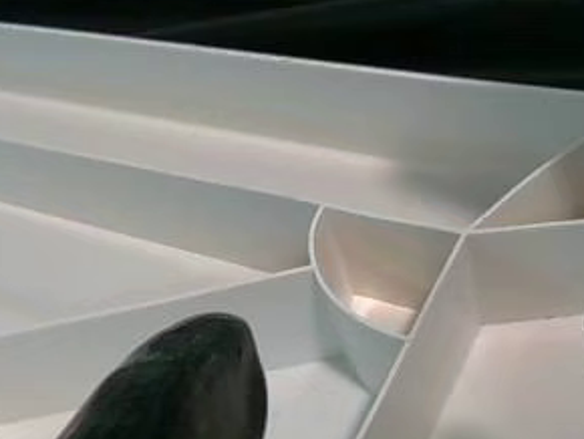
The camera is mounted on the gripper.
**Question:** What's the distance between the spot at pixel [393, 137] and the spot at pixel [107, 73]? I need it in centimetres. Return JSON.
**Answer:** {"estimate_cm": 10}

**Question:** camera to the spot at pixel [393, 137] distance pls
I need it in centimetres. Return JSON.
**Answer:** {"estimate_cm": 23}

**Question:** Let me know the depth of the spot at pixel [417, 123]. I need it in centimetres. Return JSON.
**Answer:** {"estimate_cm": 22}

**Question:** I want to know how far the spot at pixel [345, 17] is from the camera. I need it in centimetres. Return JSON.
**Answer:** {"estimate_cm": 28}

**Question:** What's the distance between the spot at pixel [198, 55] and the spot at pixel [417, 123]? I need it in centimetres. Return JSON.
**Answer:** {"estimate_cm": 7}

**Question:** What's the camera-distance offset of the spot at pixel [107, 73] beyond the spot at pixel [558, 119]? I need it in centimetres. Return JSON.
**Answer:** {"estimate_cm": 7}

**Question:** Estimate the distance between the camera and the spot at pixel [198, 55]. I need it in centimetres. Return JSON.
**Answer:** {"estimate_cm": 25}

